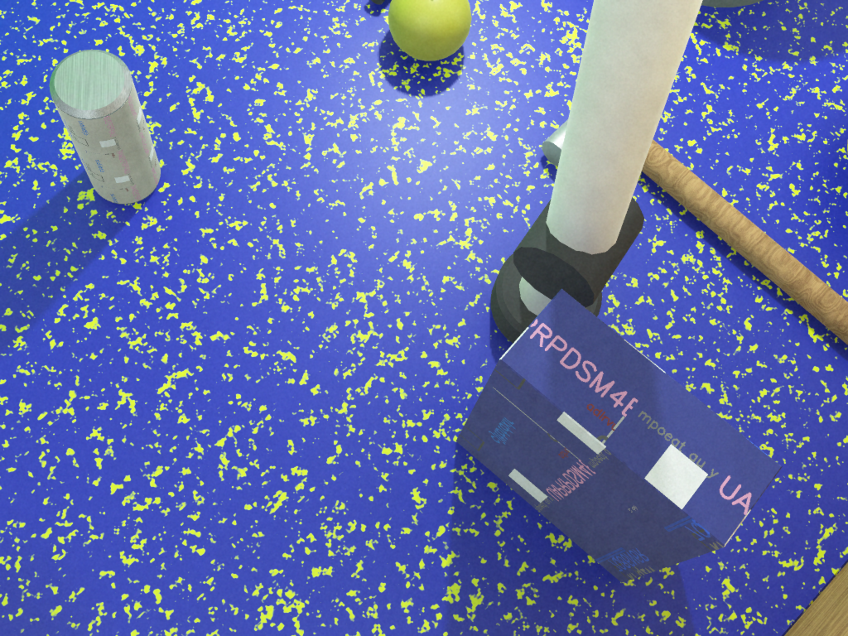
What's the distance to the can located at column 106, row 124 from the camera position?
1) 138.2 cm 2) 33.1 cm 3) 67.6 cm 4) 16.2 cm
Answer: 3
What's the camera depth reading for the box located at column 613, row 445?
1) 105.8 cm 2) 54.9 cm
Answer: 2
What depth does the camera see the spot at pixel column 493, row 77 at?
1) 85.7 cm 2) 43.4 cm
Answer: 1
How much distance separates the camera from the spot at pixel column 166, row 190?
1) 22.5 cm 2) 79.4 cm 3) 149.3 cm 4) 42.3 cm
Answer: 2
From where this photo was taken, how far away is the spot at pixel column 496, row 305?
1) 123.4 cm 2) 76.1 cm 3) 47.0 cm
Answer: 2
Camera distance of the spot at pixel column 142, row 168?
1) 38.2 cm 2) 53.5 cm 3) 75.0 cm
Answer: 3
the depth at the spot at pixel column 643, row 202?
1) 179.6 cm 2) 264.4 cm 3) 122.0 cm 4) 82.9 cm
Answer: 4
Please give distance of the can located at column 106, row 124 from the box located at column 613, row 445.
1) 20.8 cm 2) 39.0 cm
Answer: 2
